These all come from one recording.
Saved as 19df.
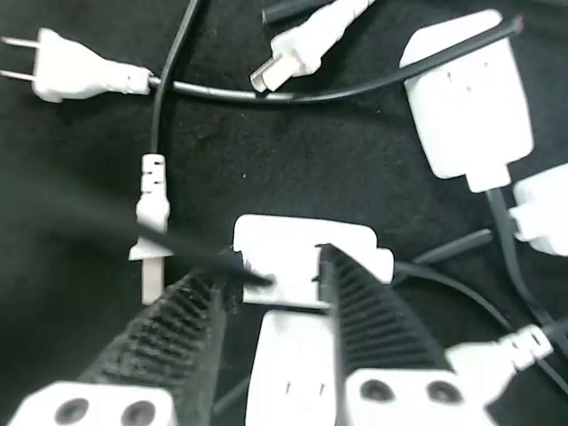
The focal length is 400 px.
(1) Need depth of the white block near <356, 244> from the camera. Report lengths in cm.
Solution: 13.5 centimeters
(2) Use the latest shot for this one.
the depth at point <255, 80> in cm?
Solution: 14.5 centimeters
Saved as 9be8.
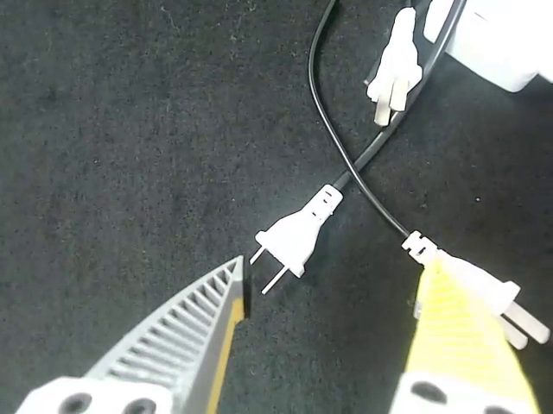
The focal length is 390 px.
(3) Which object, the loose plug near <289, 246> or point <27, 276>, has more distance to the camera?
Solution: point <27, 276>
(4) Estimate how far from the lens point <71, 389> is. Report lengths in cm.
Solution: 7.2 centimeters
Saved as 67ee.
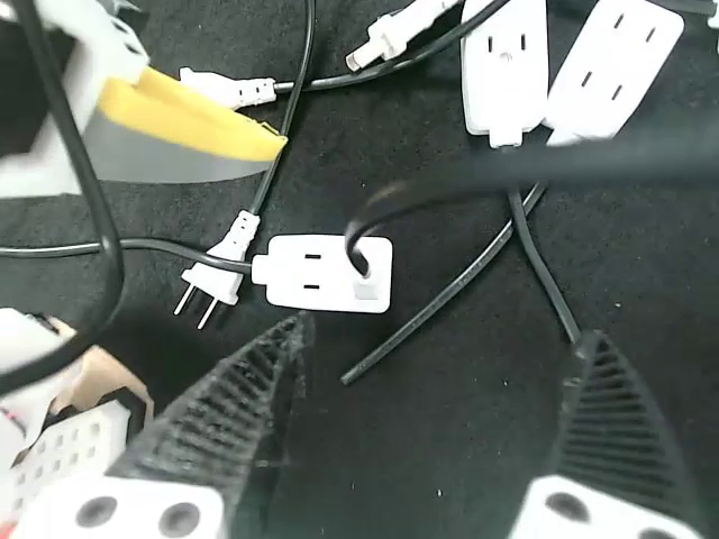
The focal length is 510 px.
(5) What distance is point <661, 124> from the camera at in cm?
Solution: 20.1 centimeters
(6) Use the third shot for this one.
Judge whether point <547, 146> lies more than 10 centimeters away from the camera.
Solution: yes
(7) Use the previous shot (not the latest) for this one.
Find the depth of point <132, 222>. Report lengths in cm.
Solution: 18.6 centimeters
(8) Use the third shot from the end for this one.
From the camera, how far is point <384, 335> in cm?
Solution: 9.2 centimeters
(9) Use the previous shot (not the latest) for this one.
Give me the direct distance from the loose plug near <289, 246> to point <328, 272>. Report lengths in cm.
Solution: 2.2 centimeters
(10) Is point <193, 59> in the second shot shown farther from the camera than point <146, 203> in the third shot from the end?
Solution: yes
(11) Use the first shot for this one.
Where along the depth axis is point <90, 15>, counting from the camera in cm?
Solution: 15.7 centimeters
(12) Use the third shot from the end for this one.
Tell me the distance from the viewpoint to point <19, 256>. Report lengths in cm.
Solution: 16.1 centimeters
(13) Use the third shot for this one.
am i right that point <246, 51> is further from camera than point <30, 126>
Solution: yes
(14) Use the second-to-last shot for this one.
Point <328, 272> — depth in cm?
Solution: 16.6 centimeters
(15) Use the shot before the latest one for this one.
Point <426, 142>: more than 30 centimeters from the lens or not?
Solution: no
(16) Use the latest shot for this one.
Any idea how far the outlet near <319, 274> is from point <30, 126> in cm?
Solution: 11.2 centimeters
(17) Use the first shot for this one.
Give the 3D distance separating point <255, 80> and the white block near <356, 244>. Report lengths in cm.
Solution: 6.8 centimeters
